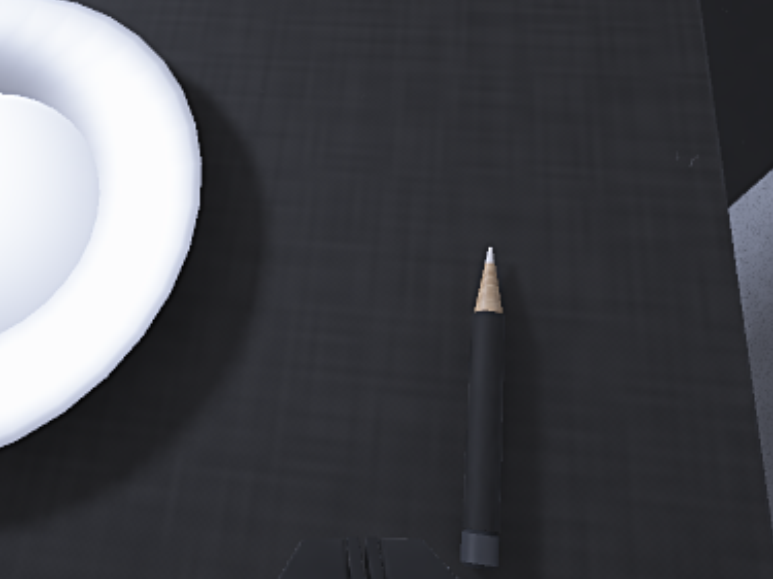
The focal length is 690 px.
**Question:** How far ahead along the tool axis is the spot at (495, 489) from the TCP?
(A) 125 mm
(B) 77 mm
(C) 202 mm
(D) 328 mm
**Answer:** (B)

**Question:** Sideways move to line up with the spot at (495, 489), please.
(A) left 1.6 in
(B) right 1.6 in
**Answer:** (B)

